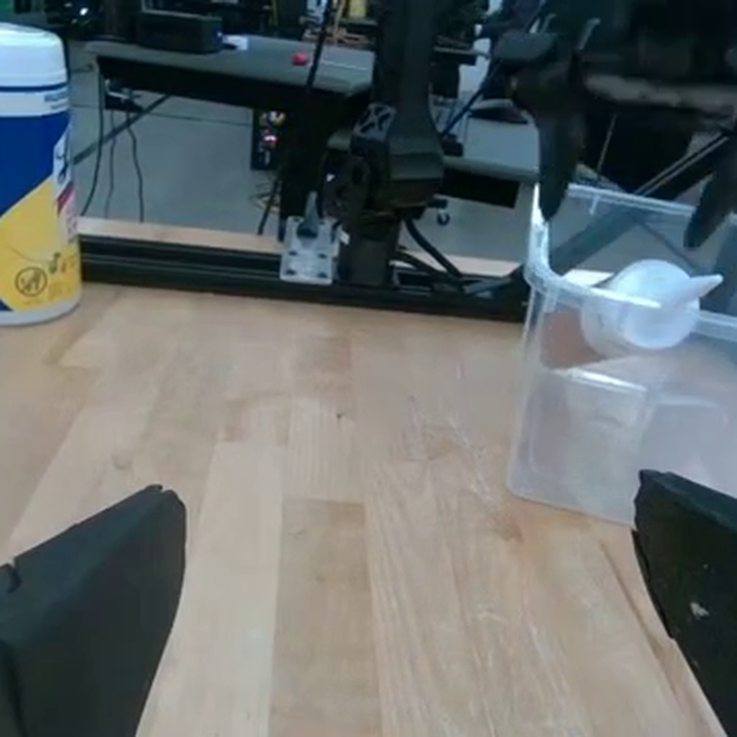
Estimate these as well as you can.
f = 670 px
Input: Relative to the hand, does the bin @ <709, 412> fall on the left or right?
Output: right
Input: After going 45 cm forward, am I still short of the bin @ <709, 412>?
Output: no
